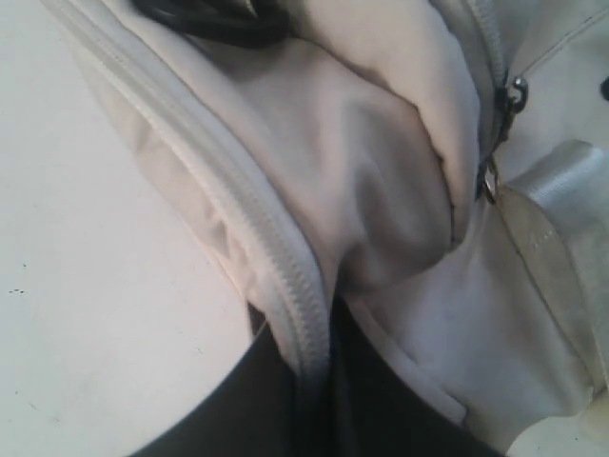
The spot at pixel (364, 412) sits 7 cm from the camera.
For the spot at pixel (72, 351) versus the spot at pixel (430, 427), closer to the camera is the spot at pixel (430, 427).
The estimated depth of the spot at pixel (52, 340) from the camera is 28 cm.
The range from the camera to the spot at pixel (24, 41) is 33 cm.
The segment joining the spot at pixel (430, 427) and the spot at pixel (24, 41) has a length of 37 cm.
